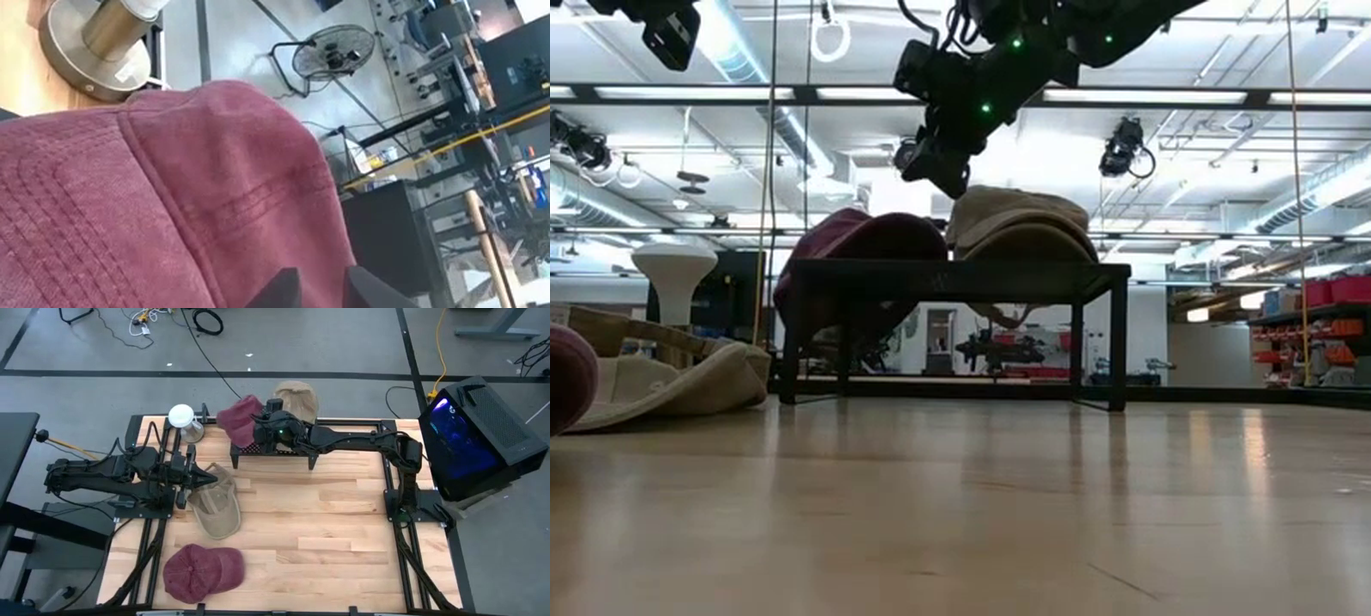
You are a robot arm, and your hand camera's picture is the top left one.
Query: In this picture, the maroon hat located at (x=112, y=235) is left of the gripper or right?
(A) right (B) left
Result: B
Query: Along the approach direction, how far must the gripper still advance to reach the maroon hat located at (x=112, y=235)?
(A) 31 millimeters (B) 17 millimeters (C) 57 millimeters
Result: A
